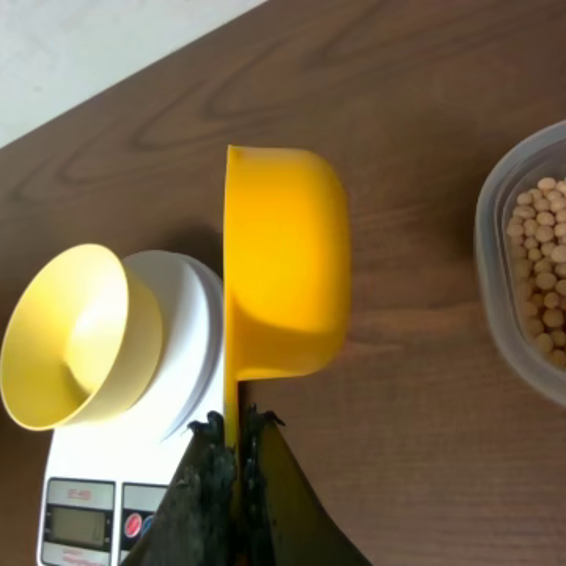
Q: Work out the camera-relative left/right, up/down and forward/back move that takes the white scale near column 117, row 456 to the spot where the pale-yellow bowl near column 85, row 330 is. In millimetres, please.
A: Left: 30 mm, up: 78 mm and forward: 36 mm
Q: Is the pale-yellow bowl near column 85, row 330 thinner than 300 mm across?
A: Yes
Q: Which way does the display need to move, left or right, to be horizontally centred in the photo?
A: Right
